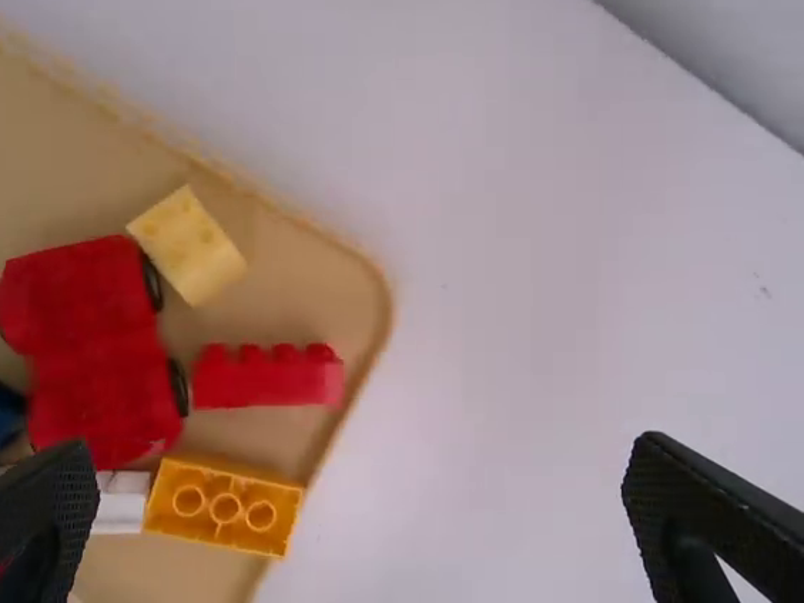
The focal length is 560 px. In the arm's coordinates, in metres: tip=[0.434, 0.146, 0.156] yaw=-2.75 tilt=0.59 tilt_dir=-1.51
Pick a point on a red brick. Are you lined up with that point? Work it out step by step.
Red brick: at (270, 378)
Going straight down, the gripper lands at: (289, 378)
Offset right in the picture ≈ -0.009 m
Offset up in the picture ≈ 0.000 m
Picture right, in the arm's axes = (cos(yaw), sin(yaw)) = (cos(-2.75), sin(-2.75)) = (-0.924, -0.382)
Picture up, in the arm's axes = (-sin(yaw), cos(yaw)) = (0.382, -0.924)
Move = offset right × picture right + offset up × picture up = -0.009 × (-0.924, -0.382) + 0.000 × (0.382, -0.924) = (0.008, 0.003) m
Target = tip + move = (0.434, 0.146) + (0.008, 0.003) = (0.442, 0.149) m
Distance to move = √(0.008² + 0.003²) = 0.009 m
Lined up (within 0.02 m)? 0.009 < 0.02, so yes
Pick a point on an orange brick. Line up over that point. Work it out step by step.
Orange brick: at (224, 506)
Going straight down, the gripper lands at: (289, 378)
Offset right in the picture ≈ -0.028 m
Offset up in the picture ≈ -0.057 m
Picture right, in the arm's axes = (cos(yaw), sin(yaw)) = (cos(-2.75), sin(-2.75)) = (-0.924, -0.382)
Picture up, in the arm's axes = (-sin(yaw), cos(yaw)) = (0.382, -0.924)
Move = offset right × picture right + offset up × picture up = -0.028 × (-0.924, -0.382) + (-0.057) × (0.382, -0.924) = (0.004, 0.063) m
Target = tip + move = (0.434, 0.146) + (0.004, 0.063) = (0.438, 0.209) m
Distance to move = √(0.004² + 0.063²) = 0.063 m
Lined up to begin with (within 0.02 m)? 0.063 ≥ 0.02, so no
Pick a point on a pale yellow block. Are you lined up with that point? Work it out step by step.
Pale yellow block: at (187, 244)
Going straight down, the gripper lands at: (289, 378)
Offset right in the picture ≈ -0.045 m
Offset up in the picture ≈ 0.060 m
Picture right, in the arm's axes = (cos(yaw), sin(yaw)) = (cos(-2.75), sin(-2.75)) = (-0.924, -0.382)
Picture up, in the arm's axes = (-sin(yaw), cos(yaw)) = (0.382, -0.924)
Move = offset right × picture right + offset up × picture up = -0.045 × (-0.924, -0.382) + 0.060 × (0.382, -0.924) = (0.065, -0.038) m
Target = tip + move = (0.434, 0.146) + (0.065, -0.038) = (0.499, 0.108) m
Distance to move = √(0.065² + (-0.038)²) = 0.075 m
Lined up (within 0.02 m)? 0.075 ≥ 0.02, so no
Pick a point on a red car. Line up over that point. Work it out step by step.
Red car: at (91, 348)
Going straight down, the gripper lands at: (289, 378)
Offset right in the picture ≈ -0.081 m
Offset up in the picture ≈ 0.014 m
Picture right, in the arm's axes = (cos(yaw), sin(yaw)) = (cos(-2.75), sin(-2.75)) = (-0.924, -0.382)
Picture up, in the arm's axes = (-sin(yaw), cos(yaw)) = (0.382, -0.924)
Move = offset right × picture right + offset up × picture up = -0.081 × (-0.924, -0.382) + 0.014 × (0.382, -0.924) = (0.080, 0.018) m
Target = tip + move = (0.434, 0.146) + (0.080, 0.018) = (0.514, 0.164) m
Distance to move = √(0.080² + 0.018²) = 0.082 m
Lined up to begin with (within 0.02 m)? 0.082 ≥ 0.02, so no
